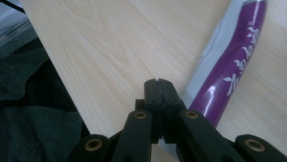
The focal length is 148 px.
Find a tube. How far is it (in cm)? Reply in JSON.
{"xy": [233, 67], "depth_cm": 11.4}
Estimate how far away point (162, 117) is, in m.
0.079
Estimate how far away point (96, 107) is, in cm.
13.6
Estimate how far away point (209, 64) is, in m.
0.109
